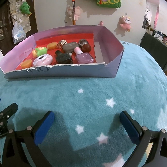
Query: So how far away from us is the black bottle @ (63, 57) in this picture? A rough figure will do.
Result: ~17 centimeters.
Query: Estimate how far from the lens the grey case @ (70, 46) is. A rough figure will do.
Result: ~21 centimeters.
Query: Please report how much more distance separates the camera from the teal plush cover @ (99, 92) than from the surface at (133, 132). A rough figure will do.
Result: ~7 centimeters.
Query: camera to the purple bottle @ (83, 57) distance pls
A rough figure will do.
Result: ~16 centimeters.
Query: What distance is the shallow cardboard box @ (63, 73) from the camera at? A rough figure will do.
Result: ~14 centimeters.
